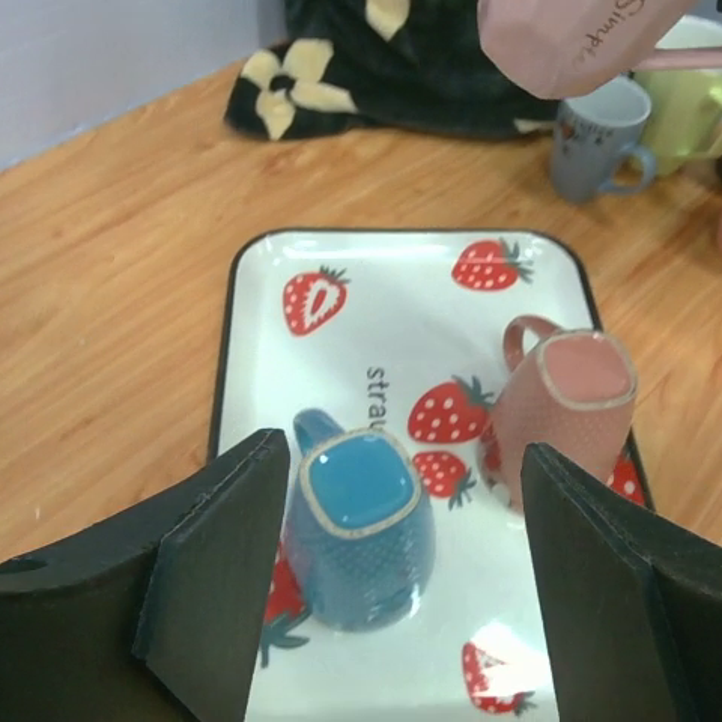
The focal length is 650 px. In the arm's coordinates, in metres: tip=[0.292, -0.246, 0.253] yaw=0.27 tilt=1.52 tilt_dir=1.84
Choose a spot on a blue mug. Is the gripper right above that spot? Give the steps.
Blue mug: at (357, 518)
Going straight down, the gripper lands at: (389, 675)
Offset right in the image ≈ -0.016 m
Offset up in the image ≈ 0.041 m
Image right, in the arm's axes = (cos(yaw), sin(yaw)) = (cos(0.27), sin(0.27)) = (0.964, 0.267)
Image up, in the arm's axes = (-sin(yaw), cos(yaw)) = (-0.267, 0.964)
Move = offset right · image right + offset up · image up = -0.016 · (0.964, 0.267) + 0.041 · (-0.267, 0.964) = (-0.026, 0.035) m
Goal = tip + move = (0.292, -0.246) + (-0.026, 0.035) = (0.266, -0.211) m
Distance to move = √((-0.026)² + 0.035²) = 0.044 m
Lined up (within 0.02 m)? 0.044 ≥ 0.02, so no
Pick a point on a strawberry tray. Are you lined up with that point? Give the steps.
Strawberry tray: at (366, 315)
Going straight down, the gripper lands at: (389, 675)
Offset right in the image ≈ -0.024 m
Offset up in the image ≈ 0.241 m
Image right, in the arm's axes = (cos(yaw), sin(yaw)) = (cos(0.27), sin(0.27)) = (0.964, 0.267)
Image up, in the arm's axes = (-sin(yaw), cos(yaw)) = (-0.267, 0.964)
Move = offset right · image right + offset up · image up = -0.024 · (0.964, 0.267) + 0.241 · (-0.267, 0.964) = (-0.087, 0.226) m
Goal = tip + move = (0.292, -0.246) + (-0.087, 0.226) = (0.205, -0.020) m
Distance to move = √((-0.087)² + 0.226²) = 0.242 m
Lined up (within 0.02 m)? 0.242 ≥ 0.02, so no
